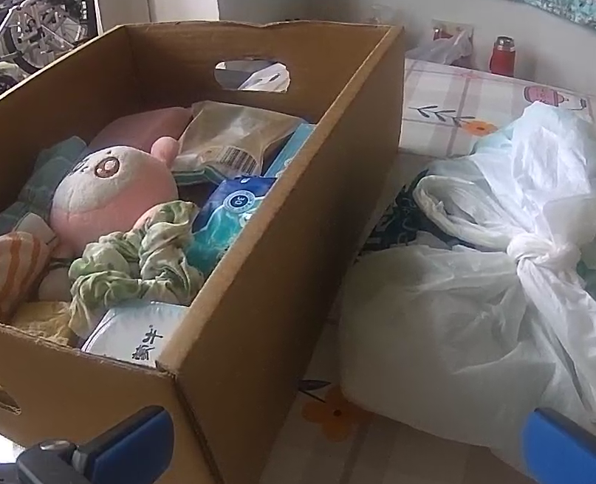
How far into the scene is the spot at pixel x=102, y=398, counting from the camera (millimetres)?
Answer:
200 millimetres
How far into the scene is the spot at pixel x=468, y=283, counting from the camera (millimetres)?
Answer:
258 millimetres
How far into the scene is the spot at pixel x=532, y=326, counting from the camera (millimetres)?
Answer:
244 millimetres
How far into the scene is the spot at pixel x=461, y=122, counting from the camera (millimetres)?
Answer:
586 millimetres
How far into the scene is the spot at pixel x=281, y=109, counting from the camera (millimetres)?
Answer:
548 millimetres
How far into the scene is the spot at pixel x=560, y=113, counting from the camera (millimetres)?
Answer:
323 millimetres
